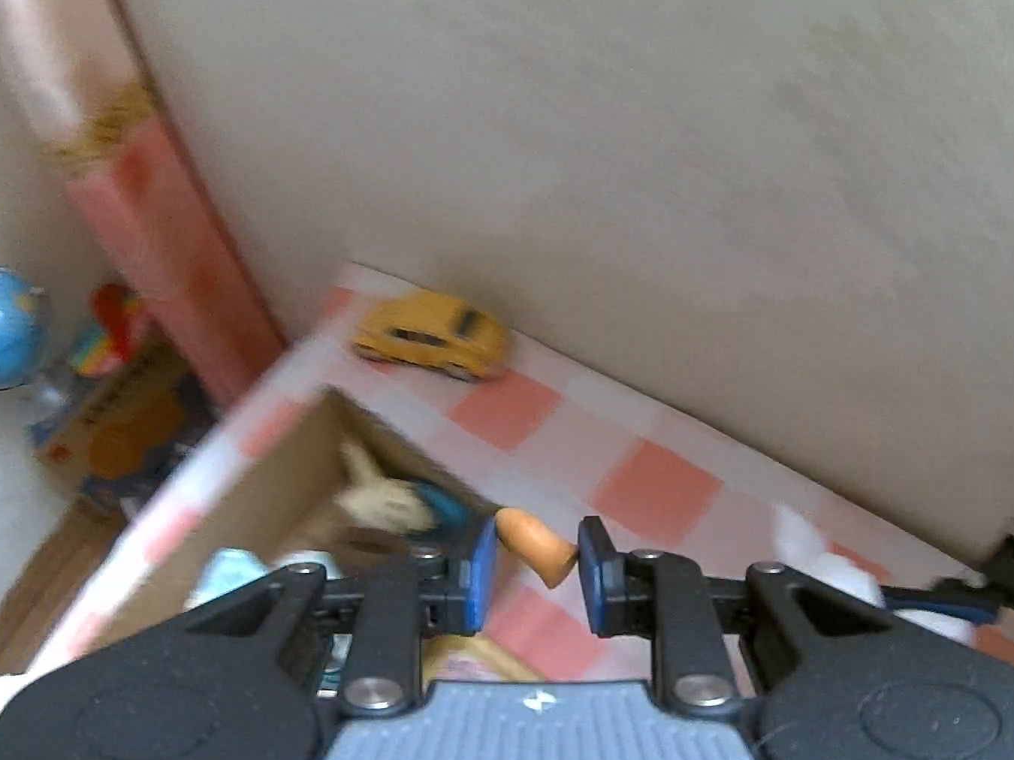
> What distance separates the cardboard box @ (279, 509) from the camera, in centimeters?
29.3cm
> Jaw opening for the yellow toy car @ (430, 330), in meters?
0.049m
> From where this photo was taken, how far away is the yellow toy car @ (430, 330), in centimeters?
35.9cm
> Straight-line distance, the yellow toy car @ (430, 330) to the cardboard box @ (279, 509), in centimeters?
14.8cm
